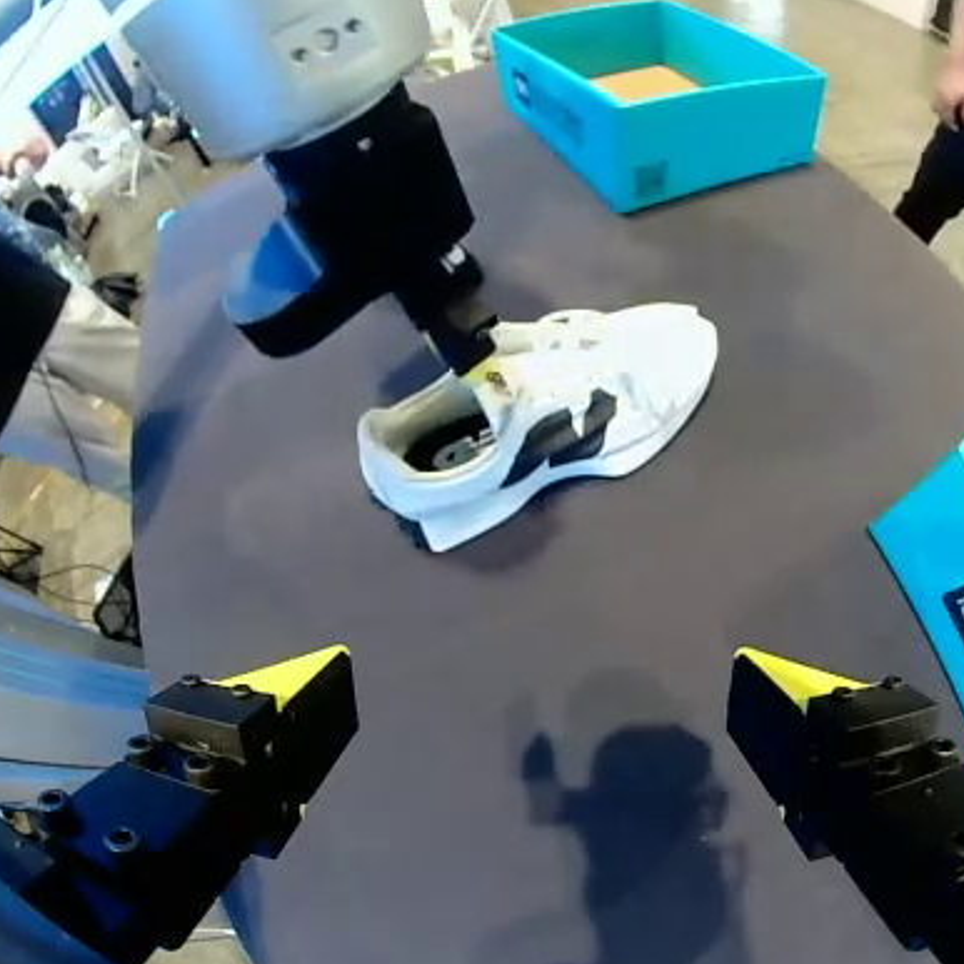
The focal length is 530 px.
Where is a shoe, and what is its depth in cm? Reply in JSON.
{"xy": [585, 395], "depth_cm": 35.0}
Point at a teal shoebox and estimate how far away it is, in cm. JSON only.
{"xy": [740, 121], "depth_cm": 46.2}
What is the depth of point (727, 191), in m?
0.54
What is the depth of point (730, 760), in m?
0.31
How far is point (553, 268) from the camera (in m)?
0.51
